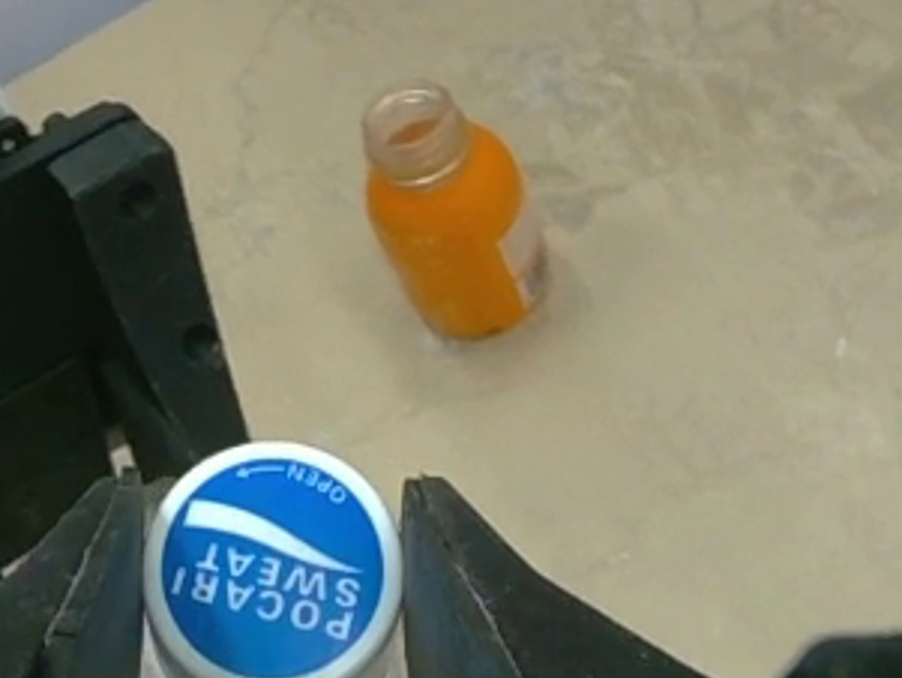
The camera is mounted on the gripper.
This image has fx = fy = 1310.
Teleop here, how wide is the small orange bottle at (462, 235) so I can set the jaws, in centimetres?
6.1 centimetres
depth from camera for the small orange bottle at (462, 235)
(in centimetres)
50.5 centimetres
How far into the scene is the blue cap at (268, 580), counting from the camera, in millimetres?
137 millimetres
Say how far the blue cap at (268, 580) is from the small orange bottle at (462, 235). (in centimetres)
37.6 centimetres
